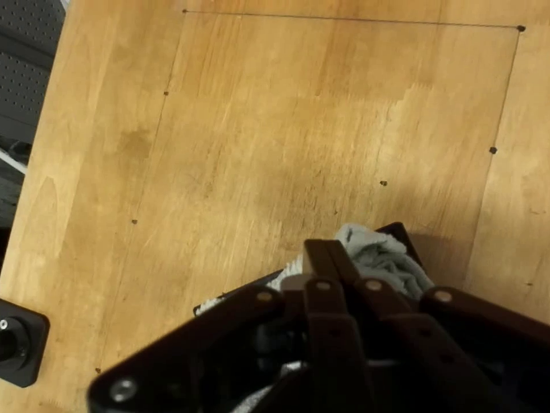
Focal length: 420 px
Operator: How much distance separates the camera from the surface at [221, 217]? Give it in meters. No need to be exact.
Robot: Approx. 0.41 meters.
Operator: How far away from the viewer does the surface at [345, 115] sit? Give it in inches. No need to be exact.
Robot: Approx. 15 inches.
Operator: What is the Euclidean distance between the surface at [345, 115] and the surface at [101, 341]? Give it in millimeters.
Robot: Approx. 331 millimeters.
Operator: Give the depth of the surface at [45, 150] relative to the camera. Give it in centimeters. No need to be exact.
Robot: Approx. 46 centimeters.
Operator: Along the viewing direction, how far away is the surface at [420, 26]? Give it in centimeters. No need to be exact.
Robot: Approx. 38 centimeters.
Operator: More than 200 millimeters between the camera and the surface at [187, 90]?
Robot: Yes.
